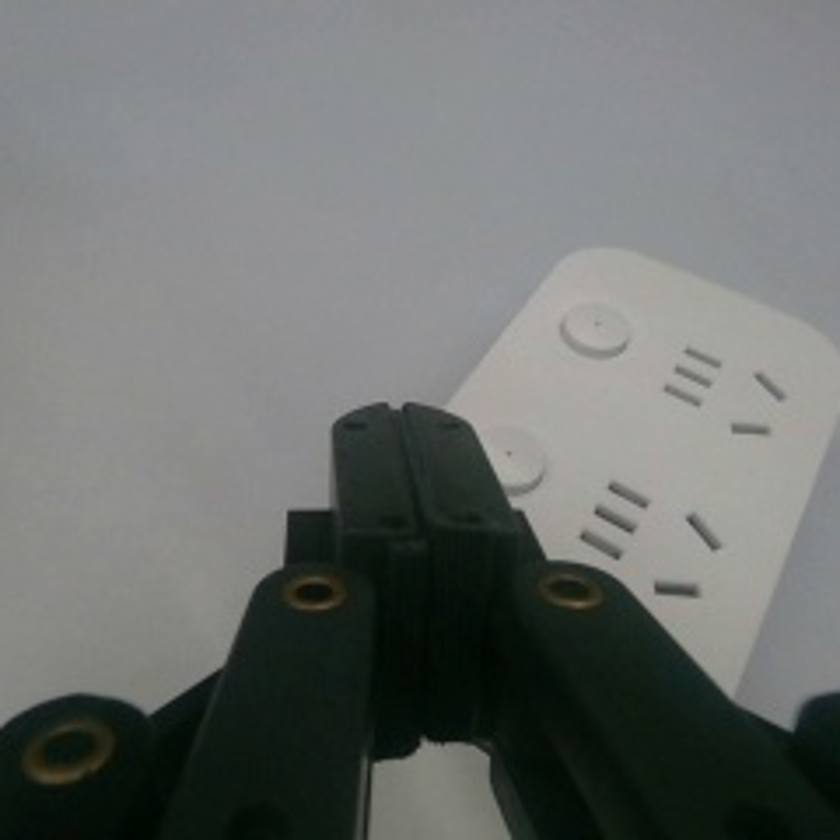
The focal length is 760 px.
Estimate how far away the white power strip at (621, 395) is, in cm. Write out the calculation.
Real size ≈ 6.8 cm
Endpoints: (520, 317), (791, 526)
Size in pixels = √((791 − 520)² + (526 − 317)²) = 342 px
Depth = focal length × real size ÷ size in pixels = 760 × 6.8 ÷ 342 = 15.1 cm
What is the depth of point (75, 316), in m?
0.22
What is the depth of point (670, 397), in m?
0.16
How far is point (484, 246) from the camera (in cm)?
23.7
